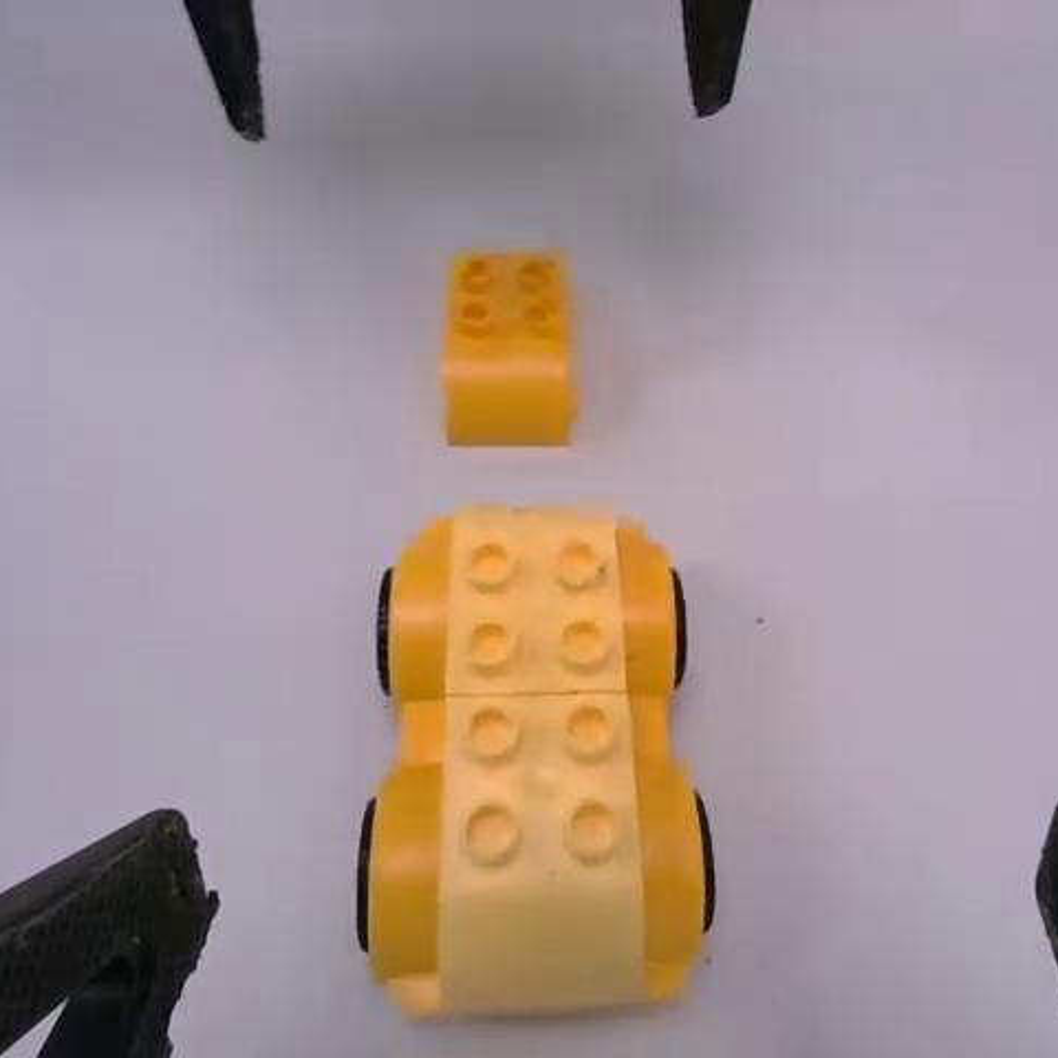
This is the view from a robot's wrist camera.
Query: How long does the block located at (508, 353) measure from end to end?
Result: around 0.052 m
